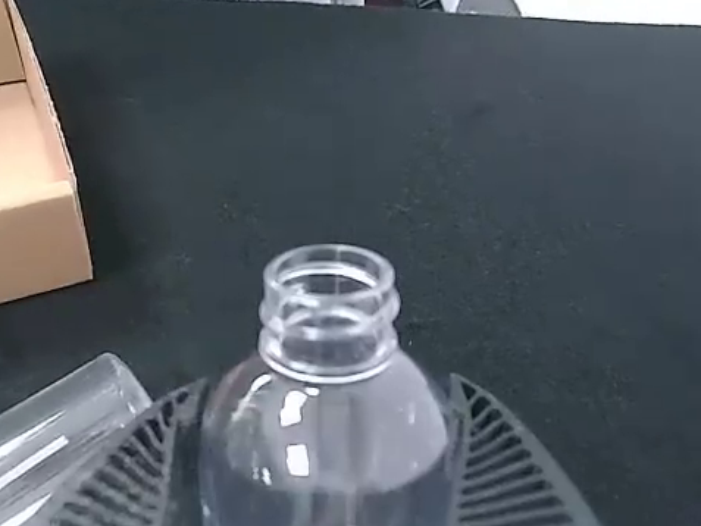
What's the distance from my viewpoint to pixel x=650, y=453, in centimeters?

25.1 centimeters

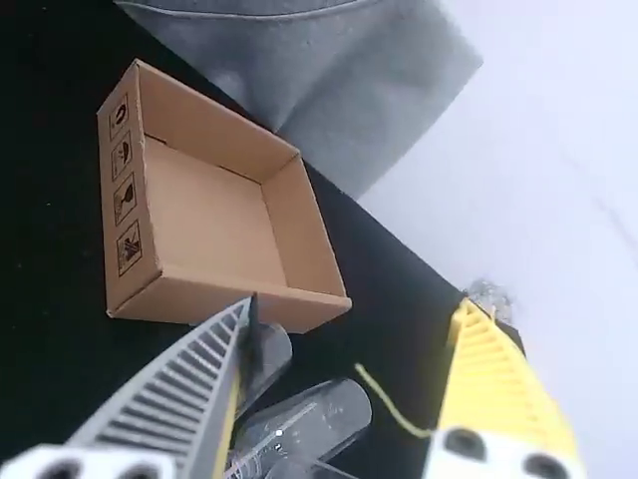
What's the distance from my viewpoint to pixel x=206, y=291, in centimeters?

24.4 centimeters

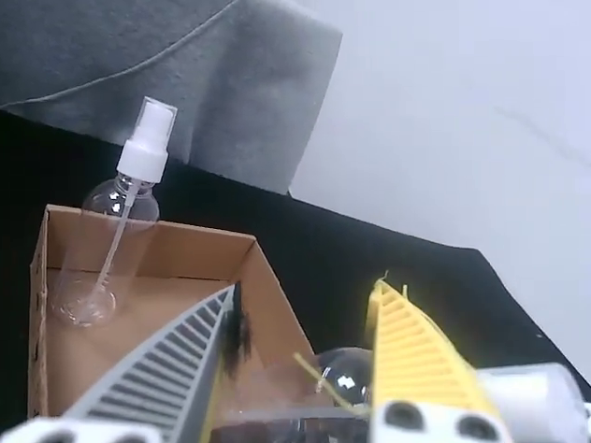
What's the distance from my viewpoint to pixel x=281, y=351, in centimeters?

33.2 centimeters

